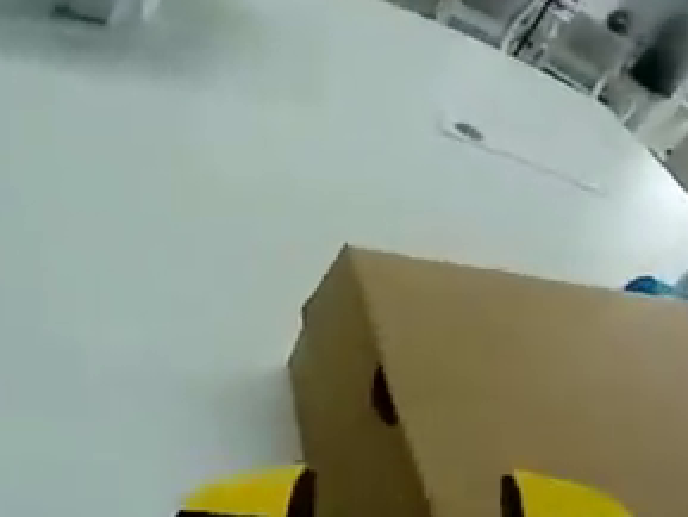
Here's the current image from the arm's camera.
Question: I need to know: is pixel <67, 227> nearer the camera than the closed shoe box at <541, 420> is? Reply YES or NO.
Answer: NO.

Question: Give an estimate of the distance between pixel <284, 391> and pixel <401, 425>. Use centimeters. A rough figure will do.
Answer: 11 cm.

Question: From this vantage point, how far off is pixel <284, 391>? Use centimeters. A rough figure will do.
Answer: 25 cm.

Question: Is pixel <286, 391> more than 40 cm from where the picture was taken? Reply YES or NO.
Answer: NO.

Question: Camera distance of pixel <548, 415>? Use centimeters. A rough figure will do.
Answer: 18 cm.

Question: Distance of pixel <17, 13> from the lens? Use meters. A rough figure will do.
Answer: 0.42 m.

